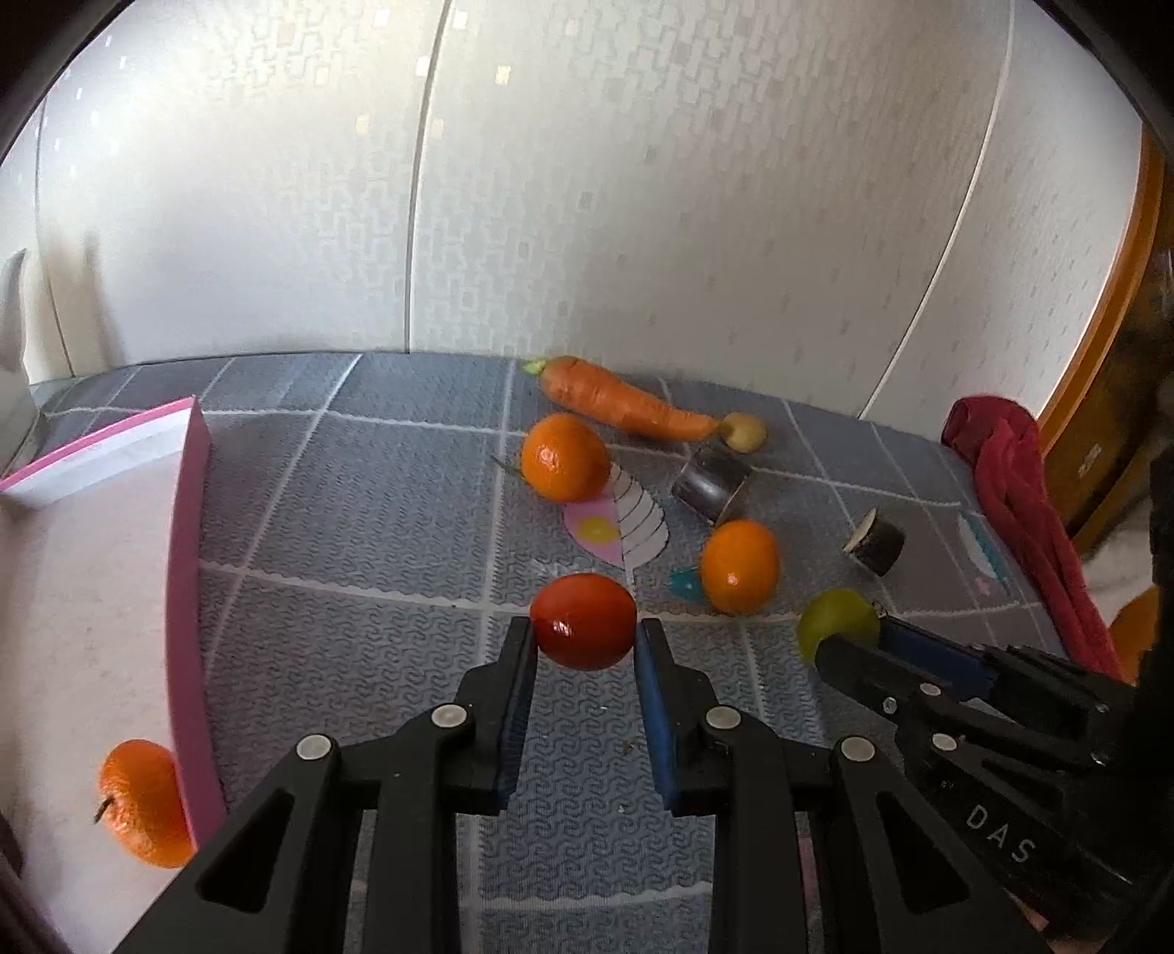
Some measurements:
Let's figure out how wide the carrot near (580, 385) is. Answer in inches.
About 1.0 in.

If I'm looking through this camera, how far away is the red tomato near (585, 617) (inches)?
About 4.7 in.

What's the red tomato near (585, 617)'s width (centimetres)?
About 2.9 cm.

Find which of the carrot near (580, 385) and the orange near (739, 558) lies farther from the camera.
The carrot.

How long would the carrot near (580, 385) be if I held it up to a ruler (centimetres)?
About 11.3 cm.

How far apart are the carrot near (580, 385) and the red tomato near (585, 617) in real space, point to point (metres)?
About 0.160 m.

